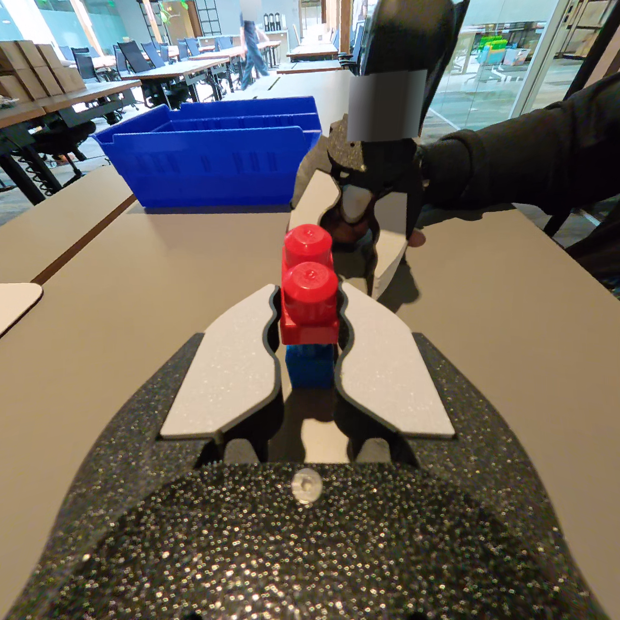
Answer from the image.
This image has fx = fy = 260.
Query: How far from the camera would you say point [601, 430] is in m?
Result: 0.162 m
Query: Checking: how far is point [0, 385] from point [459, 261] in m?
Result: 0.432 m
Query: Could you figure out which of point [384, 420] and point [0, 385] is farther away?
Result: point [0, 385]
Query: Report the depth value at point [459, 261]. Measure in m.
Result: 0.284 m
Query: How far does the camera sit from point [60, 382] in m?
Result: 0.206 m
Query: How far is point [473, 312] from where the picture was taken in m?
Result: 0.233 m
